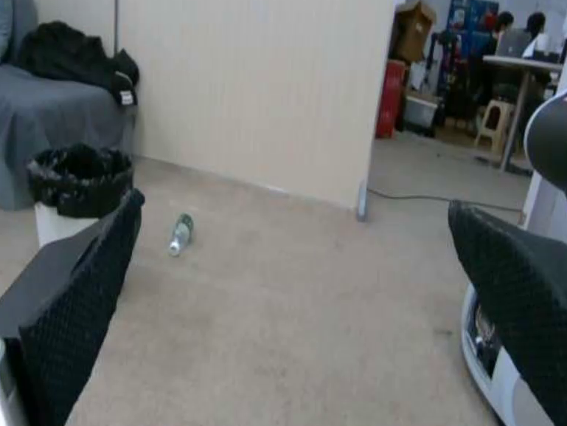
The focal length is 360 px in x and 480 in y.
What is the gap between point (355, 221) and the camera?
1.650 meters

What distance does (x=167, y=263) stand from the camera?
3.555ft

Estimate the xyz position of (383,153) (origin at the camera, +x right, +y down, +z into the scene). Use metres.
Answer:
(0.849, -0.378, 3.110)

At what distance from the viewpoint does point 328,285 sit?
115.0 centimetres

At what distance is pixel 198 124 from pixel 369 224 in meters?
0.908

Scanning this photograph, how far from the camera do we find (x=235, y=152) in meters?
1.813

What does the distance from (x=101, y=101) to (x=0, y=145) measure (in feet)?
1.518

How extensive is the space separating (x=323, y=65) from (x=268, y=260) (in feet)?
2.677

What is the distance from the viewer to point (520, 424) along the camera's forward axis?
2.309 ft

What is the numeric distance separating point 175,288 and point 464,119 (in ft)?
18.287

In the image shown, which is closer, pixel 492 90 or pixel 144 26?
pixel 144 26

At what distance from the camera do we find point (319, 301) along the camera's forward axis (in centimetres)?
106.2

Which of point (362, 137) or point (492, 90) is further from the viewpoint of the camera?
point (492, 90)

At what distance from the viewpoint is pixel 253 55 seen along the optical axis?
1708mm

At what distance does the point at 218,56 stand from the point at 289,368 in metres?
1.270

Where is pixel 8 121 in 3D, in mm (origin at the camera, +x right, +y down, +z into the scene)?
(-863, -215, 1092)

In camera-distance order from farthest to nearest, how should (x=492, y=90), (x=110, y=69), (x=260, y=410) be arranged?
(x=492, y=90), (x=110, y=69), (x=260, y=410)

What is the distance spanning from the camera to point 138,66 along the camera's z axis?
1.784 m

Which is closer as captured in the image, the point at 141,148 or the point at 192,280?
the point at 192,280

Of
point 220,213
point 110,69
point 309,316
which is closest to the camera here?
point 309,316

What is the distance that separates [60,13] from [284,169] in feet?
4.212

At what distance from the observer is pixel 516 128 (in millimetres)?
3509

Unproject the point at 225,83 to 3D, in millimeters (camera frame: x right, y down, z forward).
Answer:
(-285, -468, 1750)
